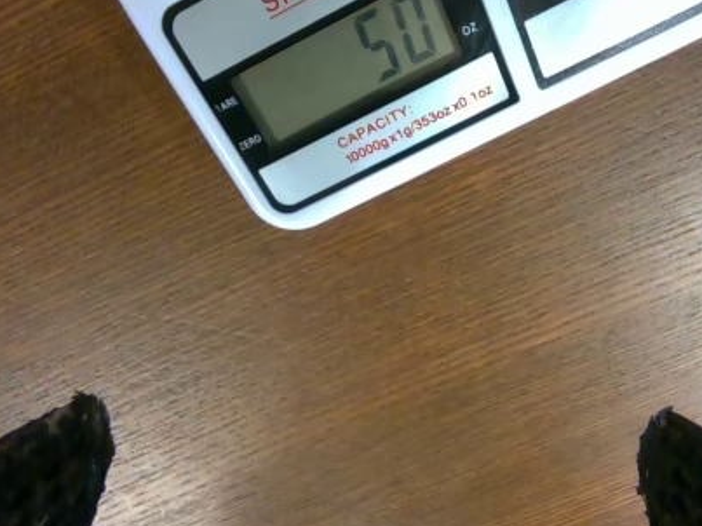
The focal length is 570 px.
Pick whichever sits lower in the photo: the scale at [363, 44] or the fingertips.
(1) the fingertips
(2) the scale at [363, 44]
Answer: (1) the fingertips
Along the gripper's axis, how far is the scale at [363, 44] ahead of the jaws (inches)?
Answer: 3 inches
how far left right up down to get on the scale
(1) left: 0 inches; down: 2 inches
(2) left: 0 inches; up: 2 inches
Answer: (2) left: 0 inches; up: 2 inches
